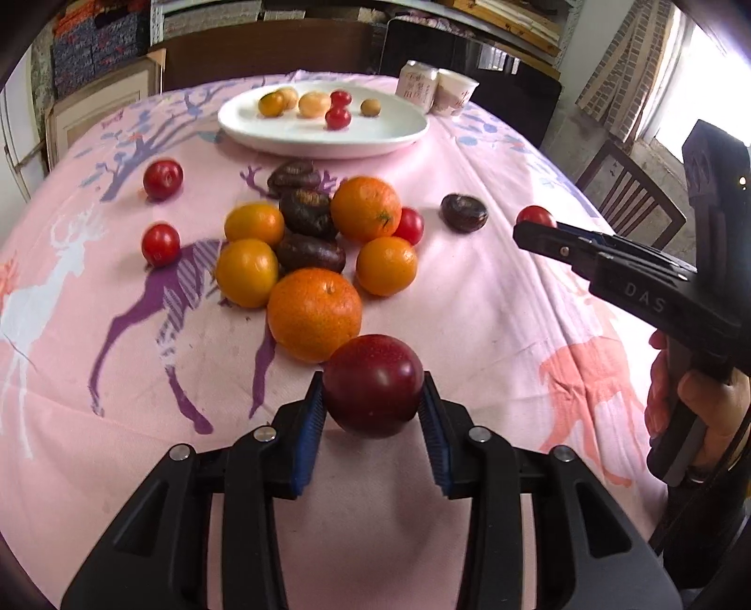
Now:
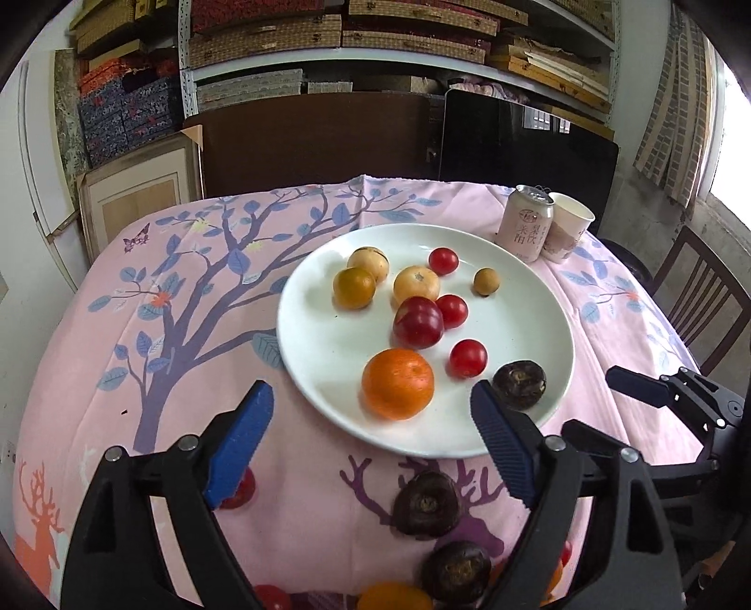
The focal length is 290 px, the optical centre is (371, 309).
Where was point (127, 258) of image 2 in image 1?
[105, 130]
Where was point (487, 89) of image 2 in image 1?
[431, 22]
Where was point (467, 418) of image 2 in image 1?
[335, 153]
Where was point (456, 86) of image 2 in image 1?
[401, 17]
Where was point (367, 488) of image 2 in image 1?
[256, 179]
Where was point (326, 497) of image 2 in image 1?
[227, 186]
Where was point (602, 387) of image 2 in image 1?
[468, 171]
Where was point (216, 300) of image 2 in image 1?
[177, 126]
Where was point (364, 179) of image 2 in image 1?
[298, 71]
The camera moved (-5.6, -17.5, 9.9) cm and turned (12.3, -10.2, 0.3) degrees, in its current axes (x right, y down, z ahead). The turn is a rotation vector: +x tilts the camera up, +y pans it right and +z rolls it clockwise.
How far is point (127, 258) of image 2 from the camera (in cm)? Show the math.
Match in image 1: (105, 130)
Lens distortion: too large to triangulate
Depth ~ 31.5 cm
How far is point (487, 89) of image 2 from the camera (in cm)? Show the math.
Match in image 1: (431, 22)
Lens distortion: too large to triangulate
Depth ~ 81.2 cm
